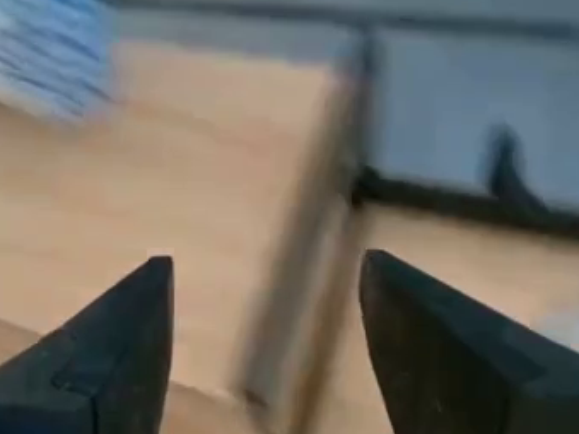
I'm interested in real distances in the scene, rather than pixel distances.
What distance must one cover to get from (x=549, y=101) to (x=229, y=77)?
125.3cm

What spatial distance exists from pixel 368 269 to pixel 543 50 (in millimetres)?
1579

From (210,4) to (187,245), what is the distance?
1.695 meters

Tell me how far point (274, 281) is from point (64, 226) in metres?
0.117

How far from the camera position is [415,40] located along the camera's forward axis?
156.4 cm

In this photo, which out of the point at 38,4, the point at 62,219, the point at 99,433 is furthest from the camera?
the point at 62,219

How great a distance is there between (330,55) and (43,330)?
147.0 centimetres

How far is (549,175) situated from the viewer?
126.0 centimetres

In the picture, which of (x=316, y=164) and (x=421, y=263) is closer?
(x=316, y=164)

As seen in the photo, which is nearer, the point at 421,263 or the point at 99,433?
the point at 99,433

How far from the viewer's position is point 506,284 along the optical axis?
39.9 cm

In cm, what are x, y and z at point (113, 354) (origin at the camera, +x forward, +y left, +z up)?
(6.3, 2.1, -1.6)

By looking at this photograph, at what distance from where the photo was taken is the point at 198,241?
26.3 centimetres

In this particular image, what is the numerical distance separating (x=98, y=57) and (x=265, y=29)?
147.5 centimetres

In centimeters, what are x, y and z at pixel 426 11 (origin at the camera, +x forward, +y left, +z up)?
(164.8, -39.5, 60.5)

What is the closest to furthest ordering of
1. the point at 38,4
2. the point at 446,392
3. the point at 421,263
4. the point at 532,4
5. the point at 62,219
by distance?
the point at 446,392
the point at 38,4
the point at 62,219
the point at 421,263
the point at 532,4

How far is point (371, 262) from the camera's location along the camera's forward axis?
4.06 inches

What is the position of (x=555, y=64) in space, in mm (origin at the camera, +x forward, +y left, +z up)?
(1452, -659, 385)

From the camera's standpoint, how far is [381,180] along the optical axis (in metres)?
0.437

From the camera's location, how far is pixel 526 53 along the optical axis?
1.483 metres

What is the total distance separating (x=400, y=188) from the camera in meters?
0.435

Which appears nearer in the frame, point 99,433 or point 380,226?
point 99,433

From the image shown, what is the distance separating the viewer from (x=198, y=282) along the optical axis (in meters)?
0.251
